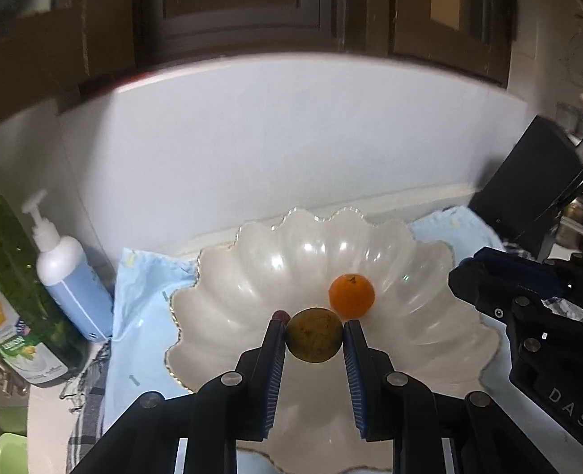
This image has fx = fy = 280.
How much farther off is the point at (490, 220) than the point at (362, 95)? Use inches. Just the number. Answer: 4
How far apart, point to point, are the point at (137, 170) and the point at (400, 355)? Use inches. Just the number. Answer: 13
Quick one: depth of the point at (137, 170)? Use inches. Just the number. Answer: 10
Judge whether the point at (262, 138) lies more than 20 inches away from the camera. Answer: No
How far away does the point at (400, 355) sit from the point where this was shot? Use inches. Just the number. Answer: 9
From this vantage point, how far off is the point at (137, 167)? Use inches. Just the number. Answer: 10
